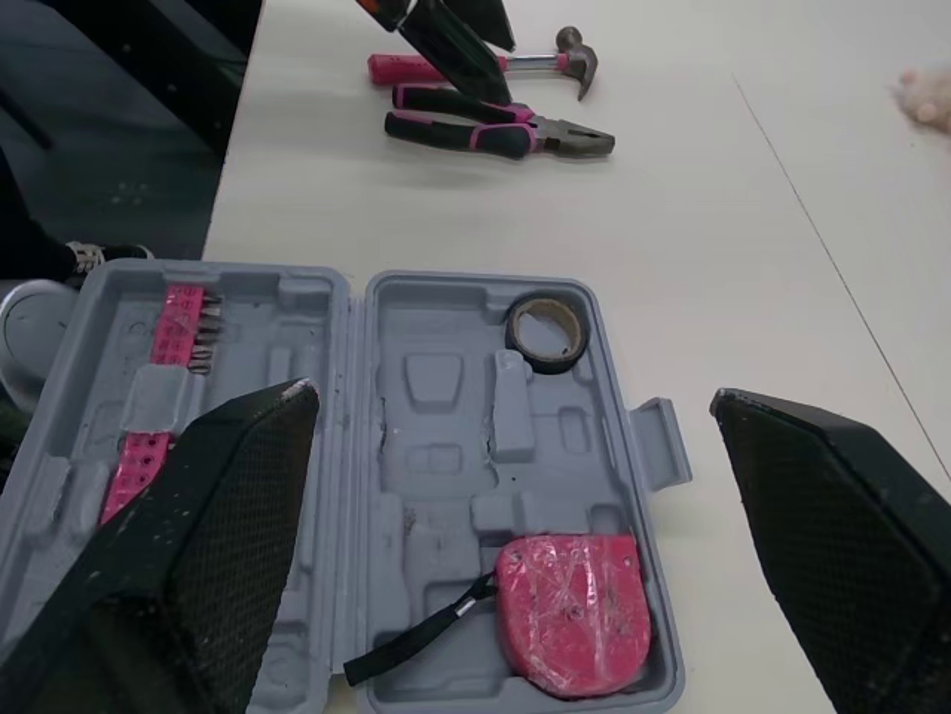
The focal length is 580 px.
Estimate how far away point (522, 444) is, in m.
0.26
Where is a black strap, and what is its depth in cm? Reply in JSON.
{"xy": [407, 646], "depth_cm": 20.4}
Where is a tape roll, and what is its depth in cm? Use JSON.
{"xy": [540, 305], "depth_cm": 30.3}
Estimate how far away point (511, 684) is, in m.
0.20
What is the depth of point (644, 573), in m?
0.23
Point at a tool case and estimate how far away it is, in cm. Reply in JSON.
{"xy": [450, 454], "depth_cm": 25.8}
